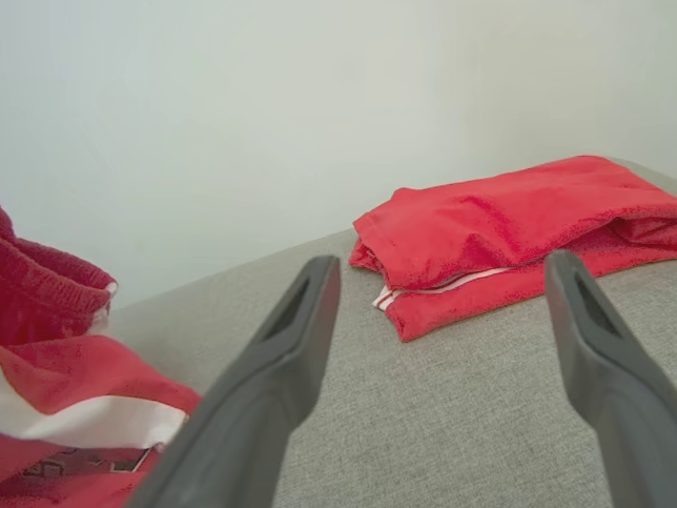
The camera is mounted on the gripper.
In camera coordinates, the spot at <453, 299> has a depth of 288 mm.
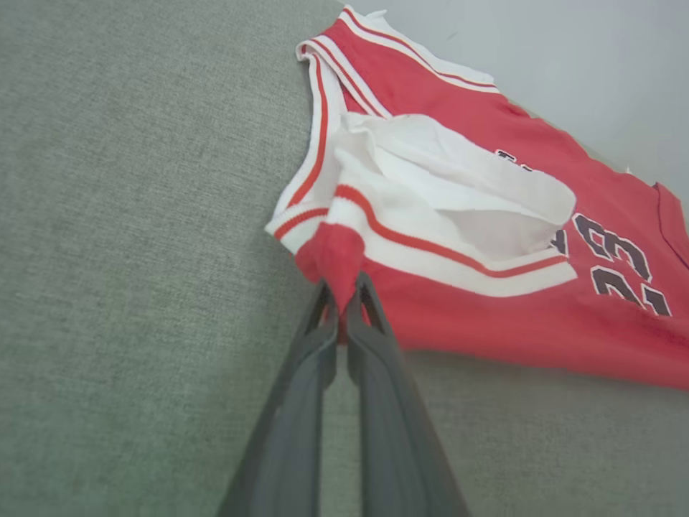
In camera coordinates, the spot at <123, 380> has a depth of 100 mm.
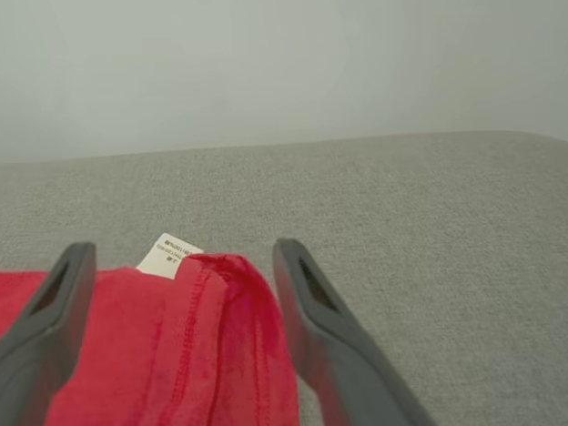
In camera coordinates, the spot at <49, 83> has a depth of 467 mm.
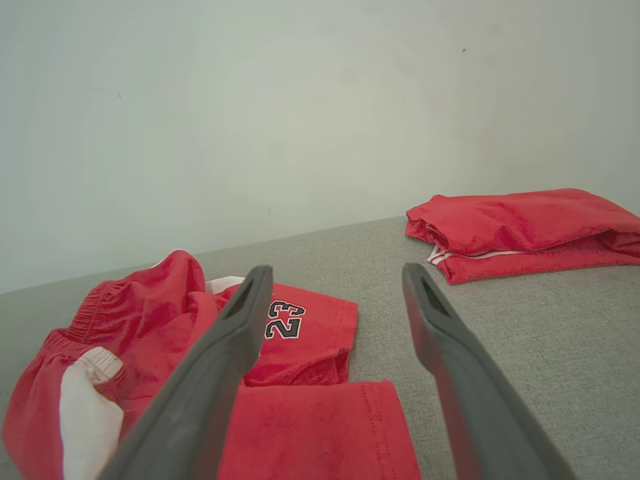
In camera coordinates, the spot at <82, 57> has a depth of 558 mm.
